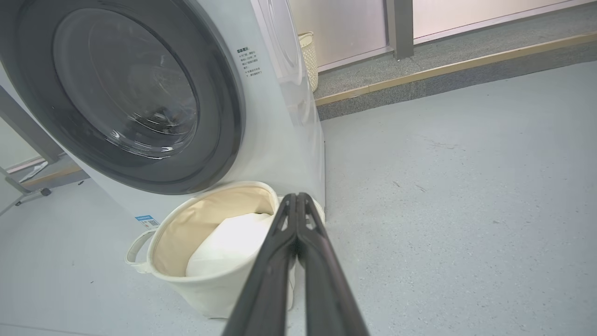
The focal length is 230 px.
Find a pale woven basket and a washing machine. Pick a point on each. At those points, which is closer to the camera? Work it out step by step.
Pale woven basket: at (305, 38), depth ≈ 99.3 cm
Washing machine: at (160, 84), depth ≈ 47.3 cm
Depths: 47.3 < 99.3
Closer: washing machine
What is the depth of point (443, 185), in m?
0.659
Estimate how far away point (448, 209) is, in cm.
59.4
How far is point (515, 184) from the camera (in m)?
0.590
